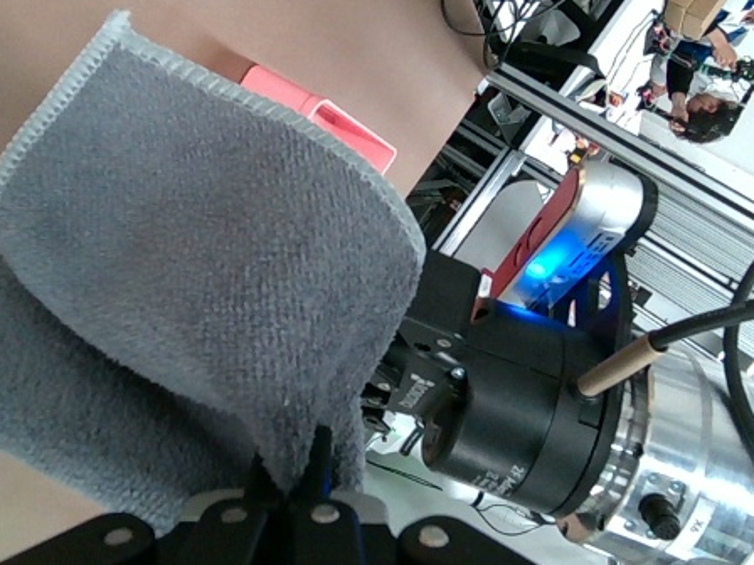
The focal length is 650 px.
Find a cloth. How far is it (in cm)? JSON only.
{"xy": [185, 285], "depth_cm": 15.7}
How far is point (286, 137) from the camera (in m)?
0.17
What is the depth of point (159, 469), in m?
0.16
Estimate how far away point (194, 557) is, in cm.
10.1
